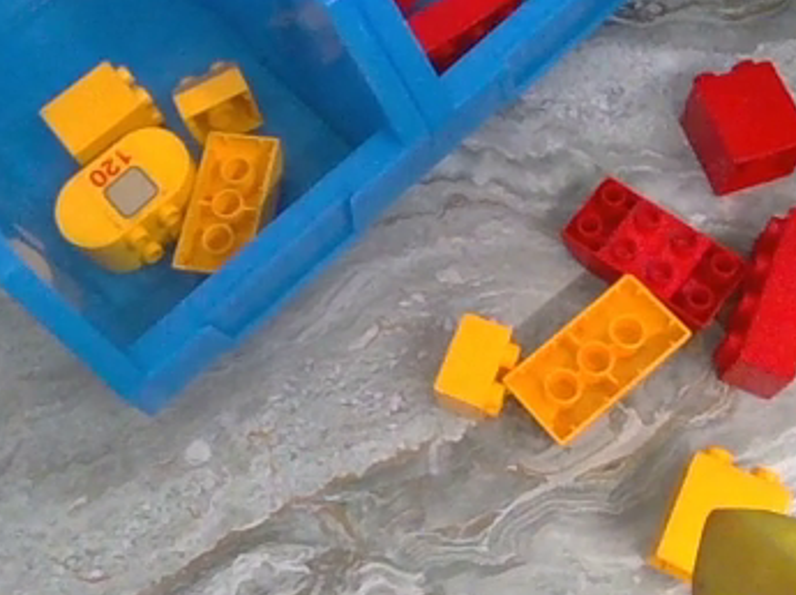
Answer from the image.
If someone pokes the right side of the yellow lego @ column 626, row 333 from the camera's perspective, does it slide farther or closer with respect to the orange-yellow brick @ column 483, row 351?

closer

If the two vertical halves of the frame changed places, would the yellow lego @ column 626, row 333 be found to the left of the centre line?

yes

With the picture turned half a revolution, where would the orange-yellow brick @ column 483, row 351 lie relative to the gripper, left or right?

left

